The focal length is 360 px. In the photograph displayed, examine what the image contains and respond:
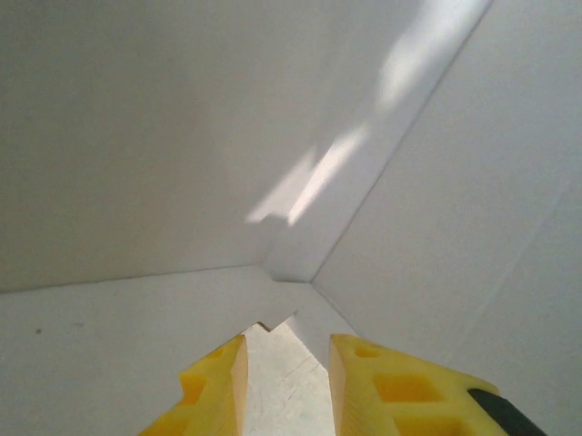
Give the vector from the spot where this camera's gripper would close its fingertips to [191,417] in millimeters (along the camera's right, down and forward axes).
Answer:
(-16, -3, -36)

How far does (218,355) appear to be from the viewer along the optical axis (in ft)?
0.255

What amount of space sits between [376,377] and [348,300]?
0.275ft

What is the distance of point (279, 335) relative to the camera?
0.503 feet

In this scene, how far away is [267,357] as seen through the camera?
150 millimetres

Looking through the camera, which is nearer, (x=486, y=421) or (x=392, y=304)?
(x=486, y=421)

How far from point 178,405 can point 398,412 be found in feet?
0.121

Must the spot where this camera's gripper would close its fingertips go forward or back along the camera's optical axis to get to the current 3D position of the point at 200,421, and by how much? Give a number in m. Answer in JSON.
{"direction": "back", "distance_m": 0.037}

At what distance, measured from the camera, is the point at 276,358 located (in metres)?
0.150

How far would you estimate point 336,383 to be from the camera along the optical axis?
3.22 inches

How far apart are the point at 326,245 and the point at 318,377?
0.055 meters

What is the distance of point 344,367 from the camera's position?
0.242ft

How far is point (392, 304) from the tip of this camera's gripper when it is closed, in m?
0.068

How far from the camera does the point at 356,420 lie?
6.2cm

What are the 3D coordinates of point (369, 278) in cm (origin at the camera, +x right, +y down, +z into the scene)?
(3.5, 2.5, 15.1)

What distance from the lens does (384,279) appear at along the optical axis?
0.486 ft

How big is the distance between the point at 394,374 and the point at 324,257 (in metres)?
0.090

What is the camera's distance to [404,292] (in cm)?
14.4

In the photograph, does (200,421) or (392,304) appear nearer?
(200,421)

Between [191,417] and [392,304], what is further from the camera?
[392,304]

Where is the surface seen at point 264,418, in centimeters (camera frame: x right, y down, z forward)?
(-0.9, 8.0, 14.2)

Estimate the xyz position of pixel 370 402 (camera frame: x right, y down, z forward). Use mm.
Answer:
(14, 31, 60)

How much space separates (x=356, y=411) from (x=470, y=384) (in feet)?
0.072
